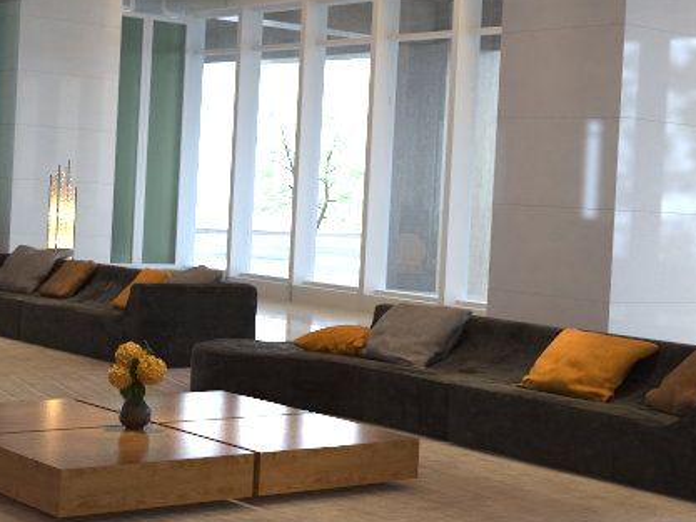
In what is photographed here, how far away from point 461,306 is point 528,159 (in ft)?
15.4

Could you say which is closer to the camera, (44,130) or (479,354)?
(479,354)

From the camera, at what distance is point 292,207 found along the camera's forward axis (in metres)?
17.3

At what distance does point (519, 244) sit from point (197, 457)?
17.2 feet

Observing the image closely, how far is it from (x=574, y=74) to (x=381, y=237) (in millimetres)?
6370

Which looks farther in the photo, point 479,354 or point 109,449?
point 479,354

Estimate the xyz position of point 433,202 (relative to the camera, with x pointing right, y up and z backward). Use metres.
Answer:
(0.90, 0.61, -15.59)

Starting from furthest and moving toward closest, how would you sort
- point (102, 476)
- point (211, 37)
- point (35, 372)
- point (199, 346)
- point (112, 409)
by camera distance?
point (211, 37), point (35, 372), point (199, 346), point (112, 409), point (102, 476)

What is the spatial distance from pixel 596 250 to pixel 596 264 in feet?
0.30

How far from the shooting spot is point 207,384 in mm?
8600

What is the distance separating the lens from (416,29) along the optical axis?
15.9 metres

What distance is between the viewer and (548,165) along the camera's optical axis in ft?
33.8

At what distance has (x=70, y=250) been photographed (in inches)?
513

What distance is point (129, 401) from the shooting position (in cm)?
630

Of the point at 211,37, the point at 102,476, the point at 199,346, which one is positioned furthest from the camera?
the point at 211,37

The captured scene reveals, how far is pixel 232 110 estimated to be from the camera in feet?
61.9

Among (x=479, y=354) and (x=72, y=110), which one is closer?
(x=479, y=354)

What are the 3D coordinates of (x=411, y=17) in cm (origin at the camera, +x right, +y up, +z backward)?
(69, 262, -1594)

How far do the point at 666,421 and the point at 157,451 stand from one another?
7.41ft

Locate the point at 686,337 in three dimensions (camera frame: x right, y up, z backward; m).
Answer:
(2.39, -0.55, -10.28)

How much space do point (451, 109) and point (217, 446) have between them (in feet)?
31.0

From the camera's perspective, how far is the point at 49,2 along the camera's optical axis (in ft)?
57.9

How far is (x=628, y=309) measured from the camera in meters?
9.92
